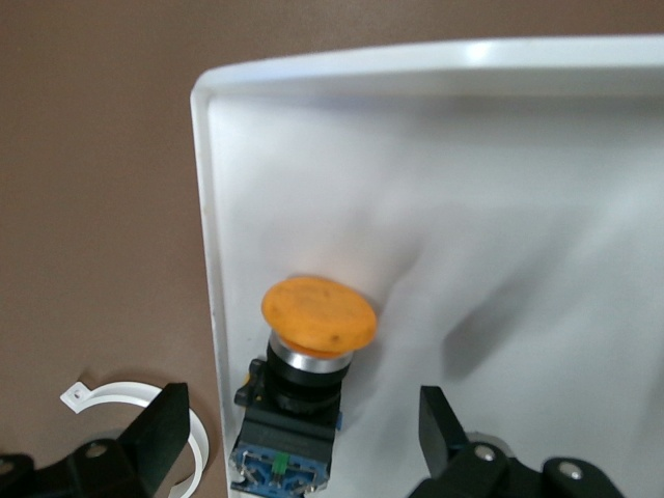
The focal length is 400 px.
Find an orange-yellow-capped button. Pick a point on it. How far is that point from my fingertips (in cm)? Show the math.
Where the fingertips would meet: at (308, 396), depth: about 16.4 cm
Orange-yellow-capped button: at (319, 315), depth: about 15.9 cm
Forward = object depth - fingertip depth = 15.9 - 16.4 = -0.5 cm
Right of the fingertips: about 0.5 cm
Down from the fingertips: about -3.4 cm
Distance = sqrt(forward^2 + right^2 + down^2) = sqrt((-0.5)^2 + 0.5^2 + (-3.4)^2) = 3.5 cm
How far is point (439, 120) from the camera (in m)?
0.14
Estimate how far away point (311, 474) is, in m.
0.16
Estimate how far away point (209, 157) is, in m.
0.16
